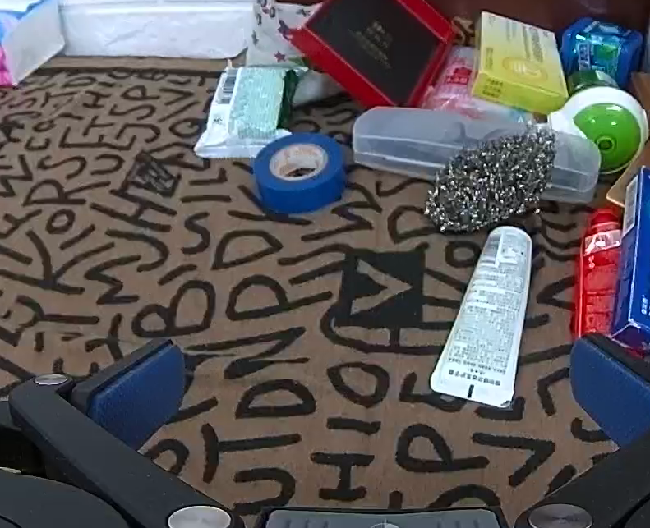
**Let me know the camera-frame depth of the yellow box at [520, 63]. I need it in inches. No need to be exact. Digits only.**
16

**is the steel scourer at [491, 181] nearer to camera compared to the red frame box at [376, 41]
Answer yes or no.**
Yes

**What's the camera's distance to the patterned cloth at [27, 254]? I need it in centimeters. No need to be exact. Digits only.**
36

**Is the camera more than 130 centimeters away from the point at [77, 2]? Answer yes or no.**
No

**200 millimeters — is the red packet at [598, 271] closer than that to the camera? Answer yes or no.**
No

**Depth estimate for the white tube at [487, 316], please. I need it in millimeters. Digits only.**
295

